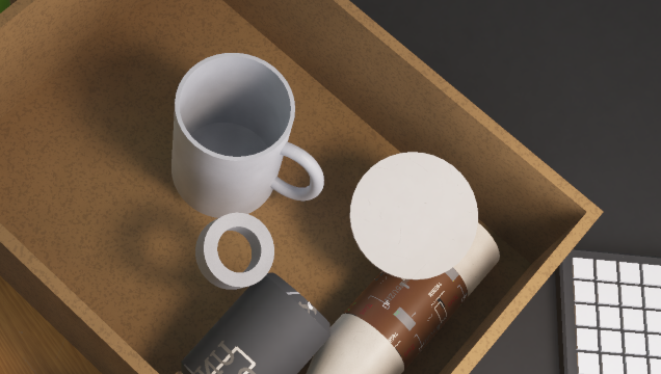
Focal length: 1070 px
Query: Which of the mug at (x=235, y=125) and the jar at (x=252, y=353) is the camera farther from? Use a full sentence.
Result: Of the pair the mug at (x=235, y=125) and the jar at (x=252, y=353), the one farther out is the mug.
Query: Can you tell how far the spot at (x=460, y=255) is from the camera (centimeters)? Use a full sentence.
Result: The range from the camera to the spot at (x=460, y=255) is 77.3 centimeters.
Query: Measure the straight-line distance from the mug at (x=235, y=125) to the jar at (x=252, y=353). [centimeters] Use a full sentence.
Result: The real-world distance between the mug at (x=235, y=125) and the jar at (x=252, y=353) is approximately 21.6 centimeters.
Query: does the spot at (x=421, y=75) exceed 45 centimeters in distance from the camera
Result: yes
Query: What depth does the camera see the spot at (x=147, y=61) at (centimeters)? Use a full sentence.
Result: The z-distance from the camera to the spot at (x=147, y=61) is 87.0 centimeters.
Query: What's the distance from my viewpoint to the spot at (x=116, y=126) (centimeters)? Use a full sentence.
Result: The spot at (x=116, y=126) has a depth from the camera of 84.4 centimeters.
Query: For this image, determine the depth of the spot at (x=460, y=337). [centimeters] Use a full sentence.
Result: The z-distance from the camera to the spot at (x=460, y=337) is 82.4 centimeters.
